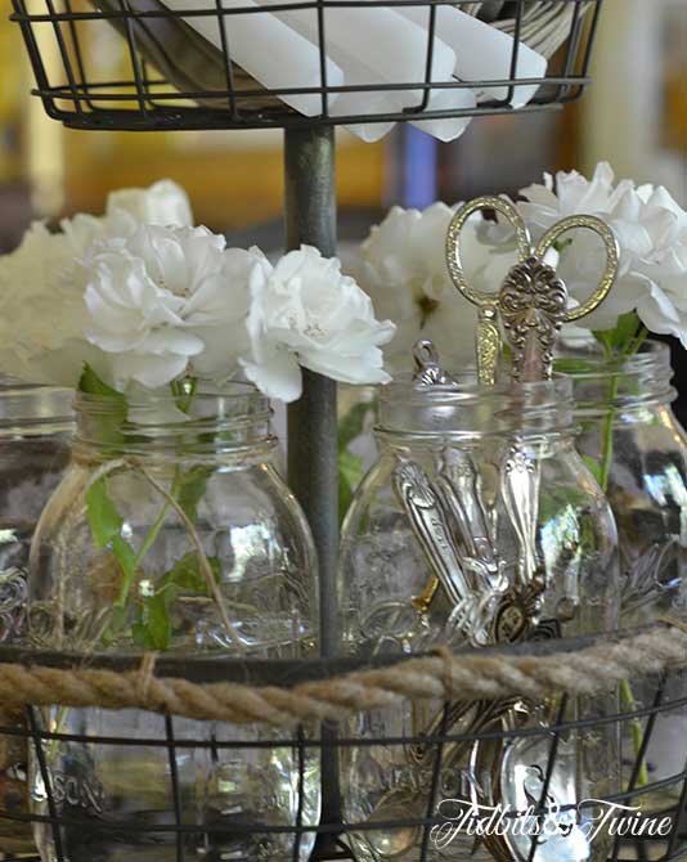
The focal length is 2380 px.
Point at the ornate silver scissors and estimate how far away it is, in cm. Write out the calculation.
Pixel: (525, 292)
Endpoints: (513, 378), (515, 207)
Size in pixels = sqrt((515 - 513)^2 + (378 - 207)^2) = 171 px
True size: about 6.2 cm
Distance from the camera = focal length * true size / size in pixels = 2380 * 6.2 / 171 = 86.3 cm
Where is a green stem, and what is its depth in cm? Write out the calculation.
Pixel: (604, 484)
Endpoints: (607, 345), (638, 785)
Size in pixels = sqrt((638 - 607)^2 + (785 - 345)^2) = 441 px
True size: about 17.4 cm
Distance from the camera = focal length * true size / size in pixels = 2380 * 17.4 / 441 = 93.9 cm
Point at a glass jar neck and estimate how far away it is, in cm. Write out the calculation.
Pixel: (175, 425)
Endpoints: (77, 427), (270, 420)
Size in pixels = sqrt((270 - 77)^2 + (427 - 420)^2) = 193 px
True size: about 6.9 cm
Distance from the camera = focal length * true size / size in pixels = 2380 * 6.9 / 193 = 85.1 cm
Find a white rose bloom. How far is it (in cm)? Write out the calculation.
Pixel: (427, 282)
Endpoints: (417, 210), (444, 364)
Size in pixels = sqrt((444 - 417)^2 + (364 - 210)^2) = 156 px
True size: about 6.5 cm
Distance from the camera = focal length * true size / size in pixels = 2380 * 6.5 / 156 = 99.2 cm
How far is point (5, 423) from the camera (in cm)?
95.2
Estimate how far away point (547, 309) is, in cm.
85.5
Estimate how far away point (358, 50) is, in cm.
86.5
